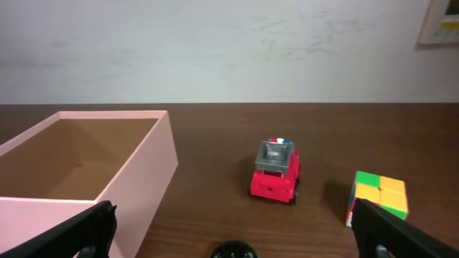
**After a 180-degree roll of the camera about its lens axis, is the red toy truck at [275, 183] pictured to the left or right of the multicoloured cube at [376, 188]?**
Right.

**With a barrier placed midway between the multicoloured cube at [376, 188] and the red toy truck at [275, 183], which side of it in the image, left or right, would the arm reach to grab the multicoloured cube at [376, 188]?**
Right.

